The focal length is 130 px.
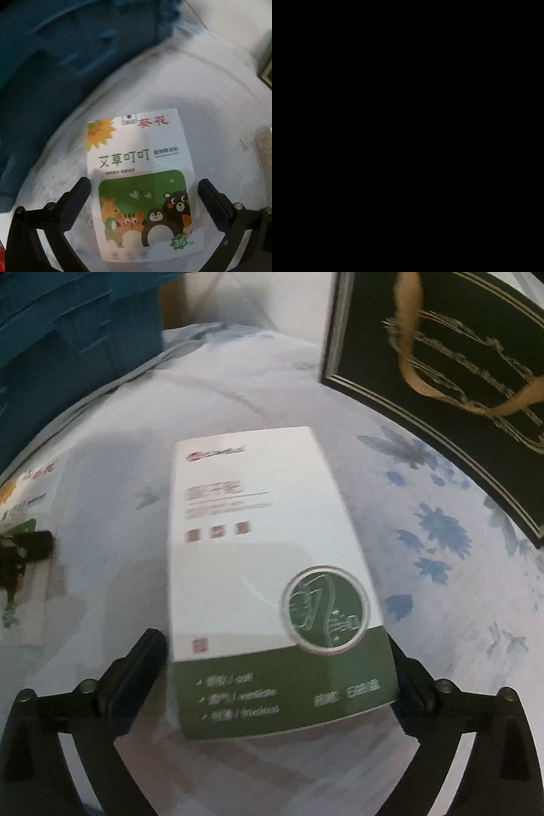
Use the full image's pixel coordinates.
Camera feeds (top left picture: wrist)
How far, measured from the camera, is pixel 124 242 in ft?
0.308

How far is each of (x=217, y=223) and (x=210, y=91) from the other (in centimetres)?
16.1

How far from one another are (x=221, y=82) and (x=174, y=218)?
20.0 cm

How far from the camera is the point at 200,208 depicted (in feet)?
0.328

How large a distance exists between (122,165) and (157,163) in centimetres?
3.5

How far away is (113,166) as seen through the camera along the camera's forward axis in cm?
12.6

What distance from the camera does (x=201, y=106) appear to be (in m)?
0.144

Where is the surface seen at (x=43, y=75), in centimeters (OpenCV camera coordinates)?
(-7.1, -4.7, 7.2)

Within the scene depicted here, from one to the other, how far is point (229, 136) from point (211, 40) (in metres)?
0.279

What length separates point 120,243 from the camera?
0.094 meters

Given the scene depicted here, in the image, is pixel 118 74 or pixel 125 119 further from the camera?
pixel 118 74

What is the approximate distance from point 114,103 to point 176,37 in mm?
233

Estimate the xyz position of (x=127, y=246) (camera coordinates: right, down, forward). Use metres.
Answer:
(-0.010, 0.108, 0.092)

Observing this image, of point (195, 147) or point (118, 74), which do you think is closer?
point (195, 147)

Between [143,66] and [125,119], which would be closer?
[125,119]

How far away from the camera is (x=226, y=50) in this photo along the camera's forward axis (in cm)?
20.1

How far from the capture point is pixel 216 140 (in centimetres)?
12.5

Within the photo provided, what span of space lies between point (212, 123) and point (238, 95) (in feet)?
0.279

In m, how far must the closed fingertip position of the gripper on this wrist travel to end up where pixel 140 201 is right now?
0.029

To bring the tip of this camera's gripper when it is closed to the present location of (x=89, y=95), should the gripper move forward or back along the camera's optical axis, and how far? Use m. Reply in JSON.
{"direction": "forward", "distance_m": 0.029}

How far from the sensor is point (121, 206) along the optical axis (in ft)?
0.359

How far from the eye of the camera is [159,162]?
0.123m

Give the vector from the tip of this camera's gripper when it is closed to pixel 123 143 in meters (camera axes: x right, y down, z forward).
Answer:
(-0.020, -0.031, 0.005)

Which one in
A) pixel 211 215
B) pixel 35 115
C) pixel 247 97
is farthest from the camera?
pixel 247 97

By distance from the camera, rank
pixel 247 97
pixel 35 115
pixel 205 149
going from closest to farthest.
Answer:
pixel 35 115 → pixel 205 149 → pixel 247 97

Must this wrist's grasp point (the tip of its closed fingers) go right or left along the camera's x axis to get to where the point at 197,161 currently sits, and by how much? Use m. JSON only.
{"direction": "right", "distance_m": 0.056}

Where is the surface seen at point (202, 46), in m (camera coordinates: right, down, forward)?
(0.144, -0.201, 0.205)
